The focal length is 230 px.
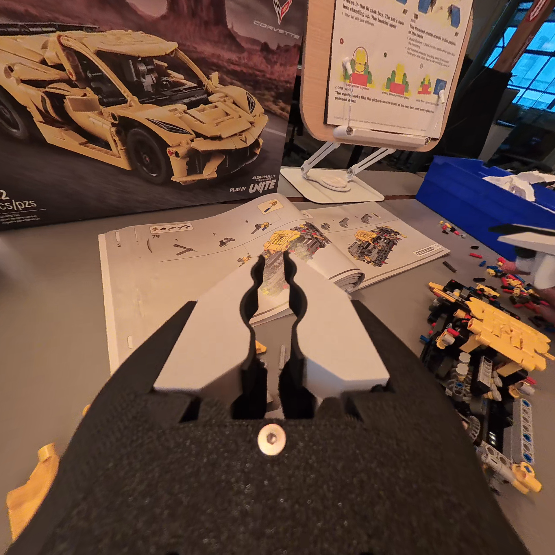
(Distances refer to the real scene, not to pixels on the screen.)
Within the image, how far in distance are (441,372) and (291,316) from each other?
0.153 meters

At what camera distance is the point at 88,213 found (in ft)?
0.963

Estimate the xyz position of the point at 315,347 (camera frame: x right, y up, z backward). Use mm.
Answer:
(12, -23, -75)

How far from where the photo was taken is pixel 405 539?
1.49 inches

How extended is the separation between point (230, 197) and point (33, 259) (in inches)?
10.24

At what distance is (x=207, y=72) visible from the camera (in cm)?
27.5

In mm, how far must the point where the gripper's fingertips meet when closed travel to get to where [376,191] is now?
533

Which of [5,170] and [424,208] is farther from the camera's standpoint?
[424,208]

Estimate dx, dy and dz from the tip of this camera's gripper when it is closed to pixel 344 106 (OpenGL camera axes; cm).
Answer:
(10.6, 25.5, -21.3)

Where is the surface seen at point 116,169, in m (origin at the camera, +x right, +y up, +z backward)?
(-0.195, 0.131, -0.282)

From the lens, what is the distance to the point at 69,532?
0.038m

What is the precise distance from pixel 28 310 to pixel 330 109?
1.450 feet

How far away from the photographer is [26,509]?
4.85 inches

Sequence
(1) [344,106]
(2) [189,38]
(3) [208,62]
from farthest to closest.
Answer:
(1) [344,106]
(3) [208,62]
(2) [189,38]

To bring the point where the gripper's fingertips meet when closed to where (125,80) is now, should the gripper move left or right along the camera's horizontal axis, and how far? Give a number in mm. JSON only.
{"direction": "left", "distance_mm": 156}

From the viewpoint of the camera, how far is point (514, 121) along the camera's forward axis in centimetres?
471.0

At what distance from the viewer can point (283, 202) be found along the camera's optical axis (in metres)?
0.357

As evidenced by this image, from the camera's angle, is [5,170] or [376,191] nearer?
[5,170]

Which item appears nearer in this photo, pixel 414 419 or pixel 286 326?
pixel 414 419

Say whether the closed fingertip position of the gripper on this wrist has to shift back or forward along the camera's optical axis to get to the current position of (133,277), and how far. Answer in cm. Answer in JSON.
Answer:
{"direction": "forward", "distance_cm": 9.6}

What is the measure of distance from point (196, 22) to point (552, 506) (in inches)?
21.06

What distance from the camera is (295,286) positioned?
0.104m

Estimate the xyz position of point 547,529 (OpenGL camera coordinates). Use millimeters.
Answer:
(193, -180, -166)

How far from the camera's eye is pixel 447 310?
28.0 centimetres

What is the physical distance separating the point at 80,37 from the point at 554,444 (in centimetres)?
56.3

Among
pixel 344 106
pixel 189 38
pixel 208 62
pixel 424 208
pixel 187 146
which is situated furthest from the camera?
pixel 424 208

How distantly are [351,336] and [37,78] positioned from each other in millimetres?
335
